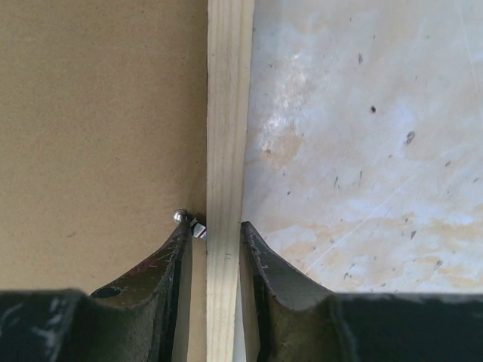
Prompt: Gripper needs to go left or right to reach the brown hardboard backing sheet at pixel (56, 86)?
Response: left

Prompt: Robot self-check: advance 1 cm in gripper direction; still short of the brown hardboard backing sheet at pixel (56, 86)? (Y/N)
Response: Y

